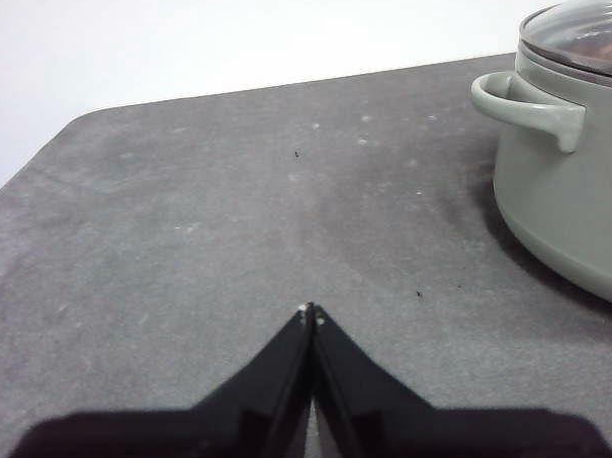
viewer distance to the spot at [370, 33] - 72.5 centimetres
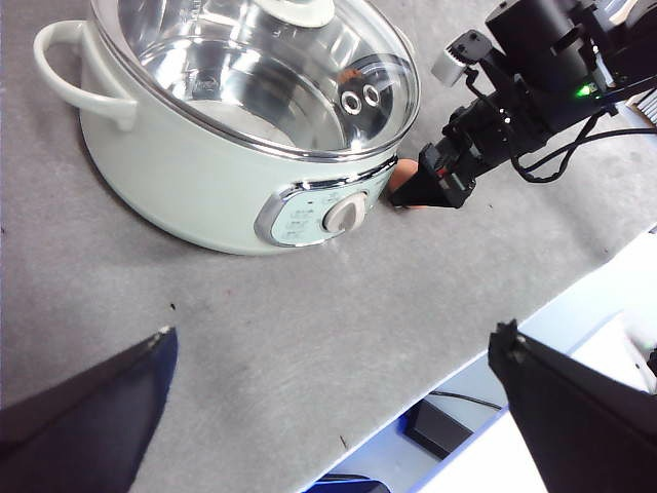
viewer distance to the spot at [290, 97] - 45.1 centimetres
